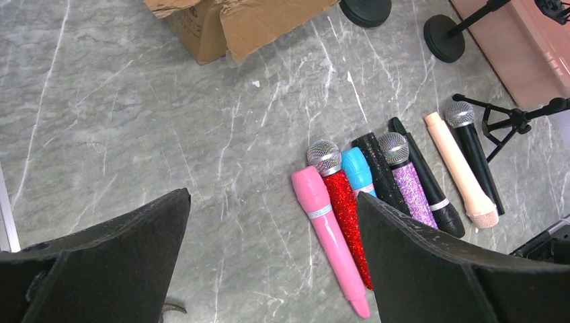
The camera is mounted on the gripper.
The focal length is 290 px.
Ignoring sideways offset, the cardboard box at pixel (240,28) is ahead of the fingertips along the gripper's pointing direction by 24 centimetres.
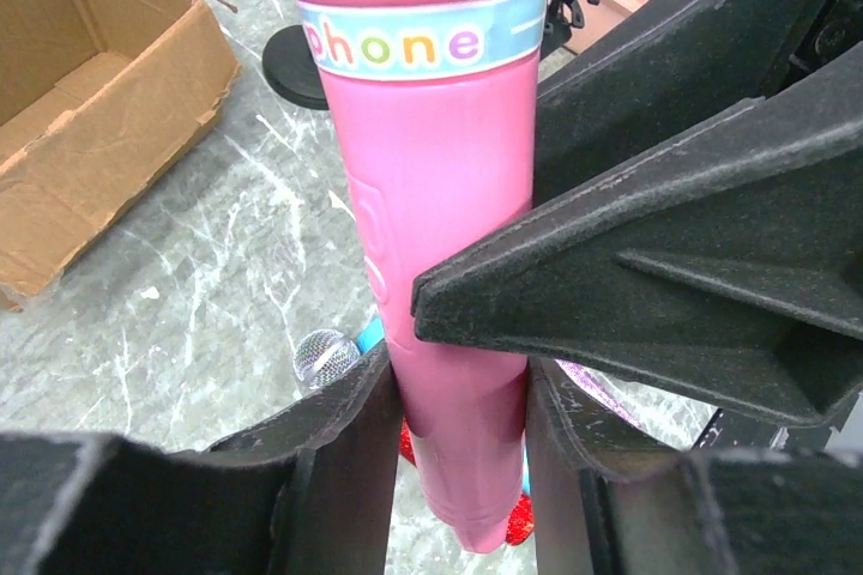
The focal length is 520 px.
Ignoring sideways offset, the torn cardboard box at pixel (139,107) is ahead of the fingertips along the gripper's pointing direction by 24 centimetres.
